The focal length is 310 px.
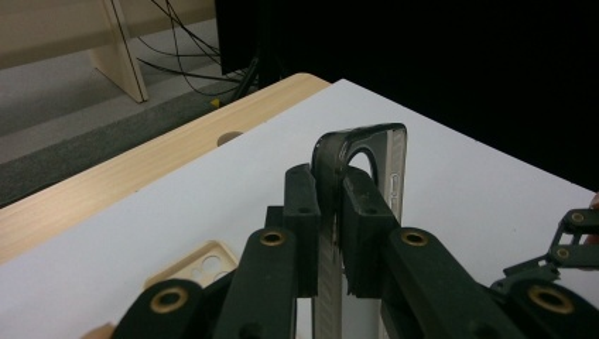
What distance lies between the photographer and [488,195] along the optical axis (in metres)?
0.373

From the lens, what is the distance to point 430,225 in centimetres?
33.8

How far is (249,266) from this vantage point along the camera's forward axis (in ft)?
0.202

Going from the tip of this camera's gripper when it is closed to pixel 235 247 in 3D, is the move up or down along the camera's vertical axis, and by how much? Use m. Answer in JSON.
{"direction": "down", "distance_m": 0.070}

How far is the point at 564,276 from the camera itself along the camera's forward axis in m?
0.300

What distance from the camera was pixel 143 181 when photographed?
38.4 cm

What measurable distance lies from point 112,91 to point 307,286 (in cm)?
196.7

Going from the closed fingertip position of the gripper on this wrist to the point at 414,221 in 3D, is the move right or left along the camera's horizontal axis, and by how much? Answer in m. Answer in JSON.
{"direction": "right", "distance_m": 0.119}

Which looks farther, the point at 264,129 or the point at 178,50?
the point at 178,50

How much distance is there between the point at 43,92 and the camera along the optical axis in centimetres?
163.7

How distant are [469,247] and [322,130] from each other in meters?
0.238

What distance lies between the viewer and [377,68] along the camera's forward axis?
1085 mm

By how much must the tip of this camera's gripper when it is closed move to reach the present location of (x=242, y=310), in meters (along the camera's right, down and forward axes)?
(-0.019, 0.016, -0.063)

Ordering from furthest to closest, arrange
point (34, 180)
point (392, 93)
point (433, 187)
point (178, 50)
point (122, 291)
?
point (178, 50), point (34, 180), point (392, 93), point (433, 187), point (122, 291)

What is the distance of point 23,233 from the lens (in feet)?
1.049

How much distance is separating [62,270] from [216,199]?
0.493 ft

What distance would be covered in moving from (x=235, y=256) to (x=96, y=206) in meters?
0.185

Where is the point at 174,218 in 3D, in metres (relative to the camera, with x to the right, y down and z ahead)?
(-0.131, 0.051, 0.321)

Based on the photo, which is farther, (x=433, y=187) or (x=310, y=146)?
(x=310, y=146)

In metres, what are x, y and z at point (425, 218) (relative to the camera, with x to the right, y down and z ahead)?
(0.142, 0.054, 0.344)

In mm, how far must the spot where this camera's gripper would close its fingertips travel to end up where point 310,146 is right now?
309

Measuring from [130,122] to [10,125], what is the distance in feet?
1.758

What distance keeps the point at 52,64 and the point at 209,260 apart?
2.236m

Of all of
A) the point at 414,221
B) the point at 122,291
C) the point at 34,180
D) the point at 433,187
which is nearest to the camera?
the point at 122,291

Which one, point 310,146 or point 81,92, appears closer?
point 310,146

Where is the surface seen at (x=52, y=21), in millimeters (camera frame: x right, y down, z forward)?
(-961, -577, 1187)

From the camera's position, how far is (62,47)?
49.49 inches
